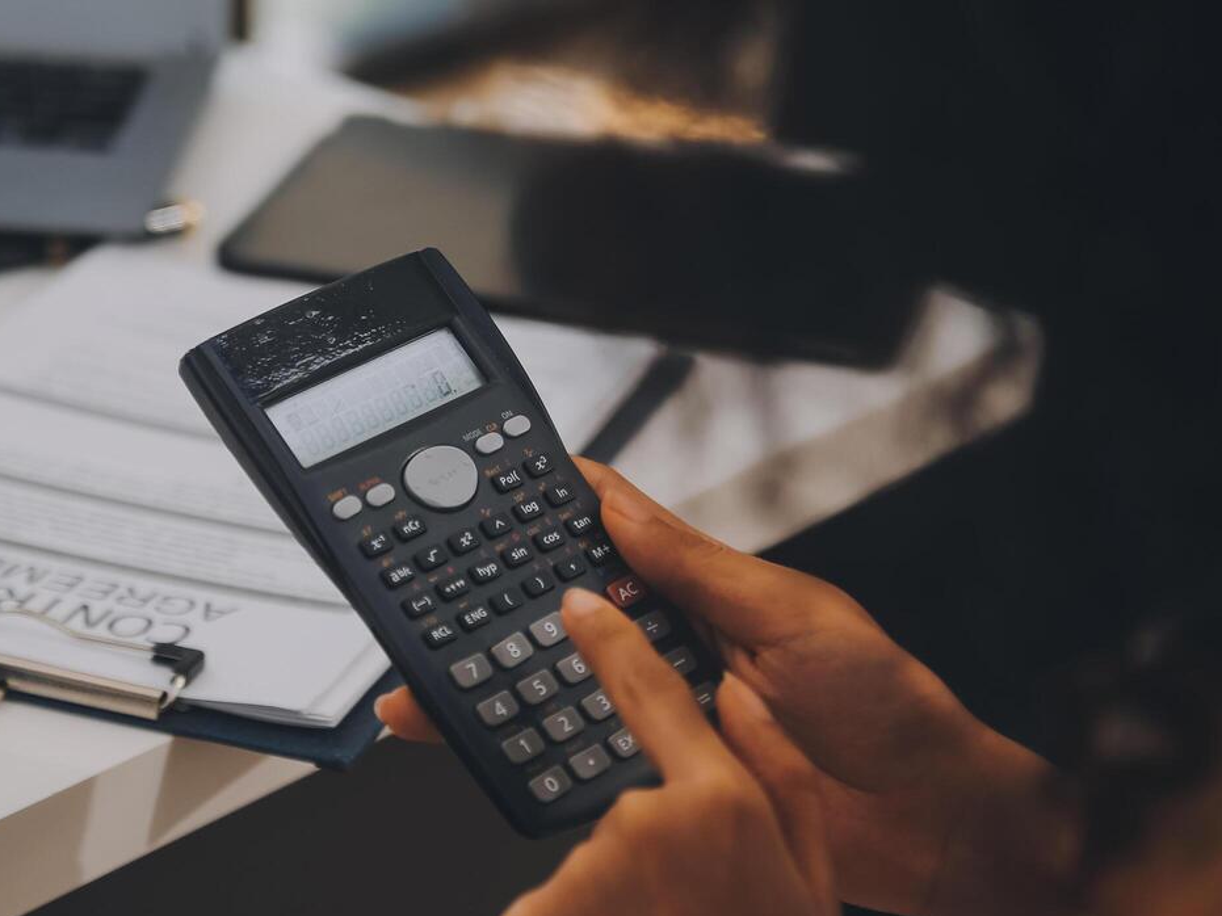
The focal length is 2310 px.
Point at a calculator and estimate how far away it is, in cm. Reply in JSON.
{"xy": [448, 522], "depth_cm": 69.4}
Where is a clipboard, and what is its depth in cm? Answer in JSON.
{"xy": [66, 683], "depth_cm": 68.2}
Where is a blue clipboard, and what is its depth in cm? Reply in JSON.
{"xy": [181, 715], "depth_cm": 67.7}
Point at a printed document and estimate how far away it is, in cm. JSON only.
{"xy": [92, 494], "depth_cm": 75.0}
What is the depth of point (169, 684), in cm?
67.4
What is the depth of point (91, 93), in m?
0.951
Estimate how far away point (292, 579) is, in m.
0.722
